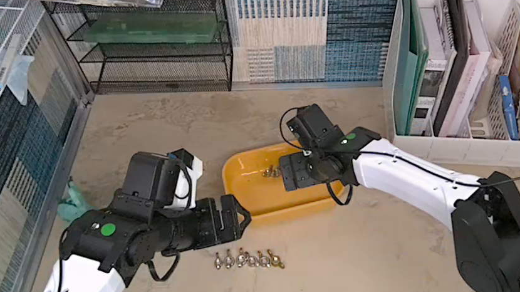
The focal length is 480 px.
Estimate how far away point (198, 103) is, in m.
1.198
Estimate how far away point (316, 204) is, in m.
0.956
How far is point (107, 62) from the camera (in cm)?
117.3
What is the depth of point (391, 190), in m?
0.649
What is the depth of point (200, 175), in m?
0.724
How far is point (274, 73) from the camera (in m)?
1.245
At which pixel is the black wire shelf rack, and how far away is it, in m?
(116, 37), 0.951 m
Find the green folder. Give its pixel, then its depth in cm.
(412, 64), 85.6 cm
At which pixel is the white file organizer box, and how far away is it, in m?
(475, 73), 0.958 m
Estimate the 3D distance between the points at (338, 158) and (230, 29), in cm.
54.7
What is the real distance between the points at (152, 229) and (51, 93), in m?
0.739
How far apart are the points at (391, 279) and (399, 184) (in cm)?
34.9
